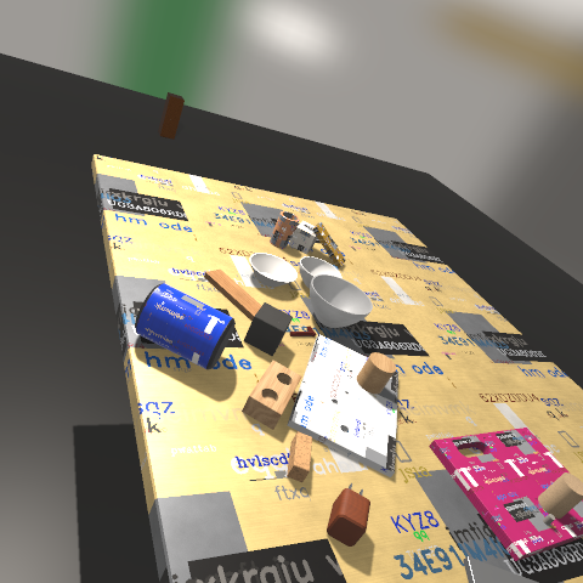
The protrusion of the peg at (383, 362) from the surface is 1.7 inches.
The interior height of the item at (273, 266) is 1.1 inches.
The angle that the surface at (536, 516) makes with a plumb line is 90°.
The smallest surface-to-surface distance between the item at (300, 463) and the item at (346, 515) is 1.5 inches.
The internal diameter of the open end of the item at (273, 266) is 3.4 inches.
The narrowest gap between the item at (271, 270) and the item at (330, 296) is 1.4 inches.
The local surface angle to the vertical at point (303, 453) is 90°.
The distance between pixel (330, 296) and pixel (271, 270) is 4.8 inches.
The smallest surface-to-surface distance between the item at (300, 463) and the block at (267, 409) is 1.0 inches.
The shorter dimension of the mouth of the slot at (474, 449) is 0.8 inches.
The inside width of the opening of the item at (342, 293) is 4.2 inches.
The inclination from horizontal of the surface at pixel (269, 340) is 90°.
